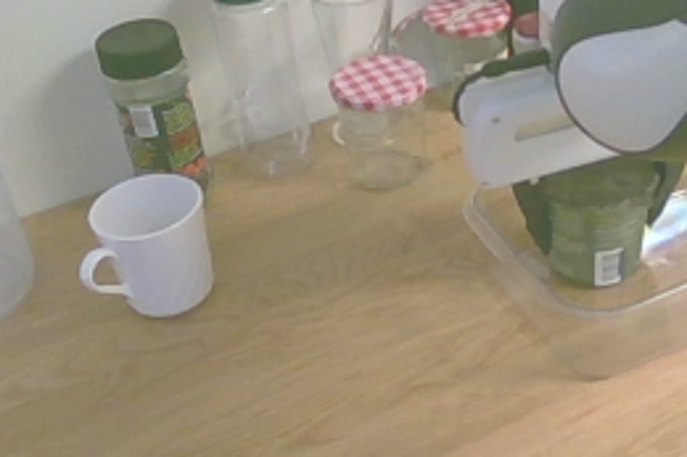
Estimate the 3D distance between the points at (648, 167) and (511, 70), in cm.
16.9
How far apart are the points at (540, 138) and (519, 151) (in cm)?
1.7
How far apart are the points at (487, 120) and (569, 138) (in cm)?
6.6
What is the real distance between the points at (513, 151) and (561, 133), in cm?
3.4
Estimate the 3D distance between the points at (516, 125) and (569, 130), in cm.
3.9
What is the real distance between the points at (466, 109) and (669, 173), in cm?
18.1
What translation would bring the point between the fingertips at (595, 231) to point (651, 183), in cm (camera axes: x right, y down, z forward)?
3.7, -3.6, -3.0
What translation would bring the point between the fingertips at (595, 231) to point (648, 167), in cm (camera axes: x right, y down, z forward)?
3.5, -4.7, -3.4
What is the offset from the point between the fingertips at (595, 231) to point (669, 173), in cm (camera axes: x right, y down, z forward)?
4.8, -4.3, -4.4
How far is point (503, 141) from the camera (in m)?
0.678
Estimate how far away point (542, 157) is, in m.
0.699
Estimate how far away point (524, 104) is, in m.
0.660
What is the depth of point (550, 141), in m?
0.690
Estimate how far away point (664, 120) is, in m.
0.486
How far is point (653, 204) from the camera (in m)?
0.783
